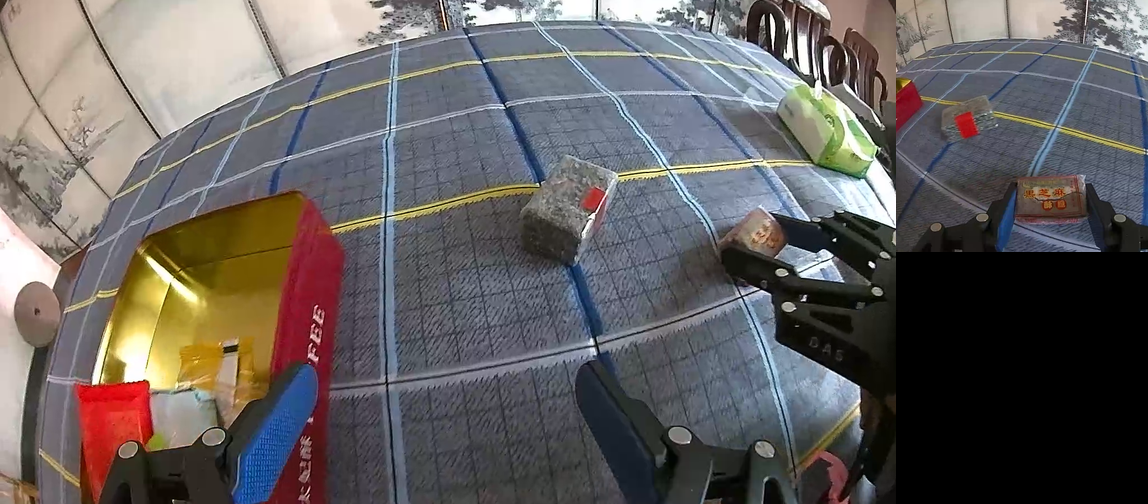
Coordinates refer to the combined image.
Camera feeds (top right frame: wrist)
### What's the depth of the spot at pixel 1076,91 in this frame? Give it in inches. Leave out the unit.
8.7

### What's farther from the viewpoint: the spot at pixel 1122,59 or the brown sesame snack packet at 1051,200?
spot at pixel 1122,59

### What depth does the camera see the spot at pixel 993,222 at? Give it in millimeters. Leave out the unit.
72

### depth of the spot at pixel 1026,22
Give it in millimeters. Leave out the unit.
859

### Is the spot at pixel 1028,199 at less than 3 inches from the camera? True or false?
False

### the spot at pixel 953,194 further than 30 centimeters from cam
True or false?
False

